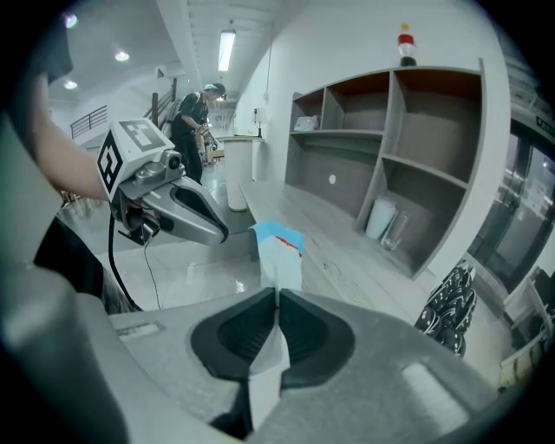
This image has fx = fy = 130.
What is the distance between the camera and point (243, 256)? Reply in plain English.
I'd estimate 1.241 meters.
How far are the small packet seen at (280, 252) and point (283, 305) from each other? Reply in plain English.
Looks like 0.047 meters.
Is it the case that point (193, 213) lies farther from the camera than point (223, 268)? Answer yes or no.
No
What's the range from the camera to the small packet seen at (280, 252)? Reply in plain English.
I'd say 0.122 meters.
what depth is point (283, 305) at
Reply in plain English.
Maybe 0.099 meters.
Is point (367, 300) farther from the camera than point (283, 289), or is it the other way around? Reply in plain English.
Point (367, 300) is deeper.
What is the distance between point (367, 300) and point (243, 256), measured point to point? Reply in plain English.
I get 1.165 meters.
Is the gap between the camera and point (368, 168) smaller than 0.7 meters? Answer yes or no.
Yes
